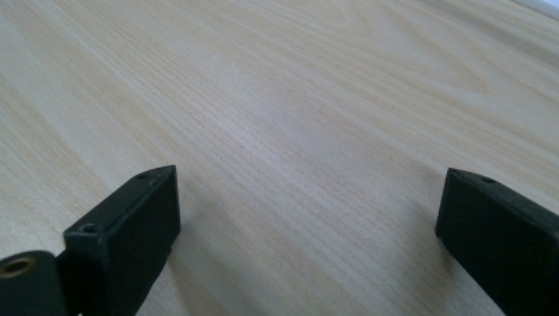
From the camera's viewpoint, the farther of the spot at 113,146 and the spot at 484,301 is the spot at 113,146.
Straight-line distance, the spot at 484,301 to the spot at 482,62: one hundred one millimetres.
The 3D distance between the spot at 27,81 and the spot at 113,146 comes to fifty-six millimetres.
The camera is separated from the spot at 27,81 by one hundred twenty-nine millimetres.
Relative to the camera, the spot at 361,81 sits at a depth of one hundred thirty millimetres.
When the spot at 482,62 and the spot at 421,270 are compared by distance to the camera, the closer is the spot at 421,270.
distance from the spot at 361,81 to the spot at 436,10 is roughly sixty-five millimetres
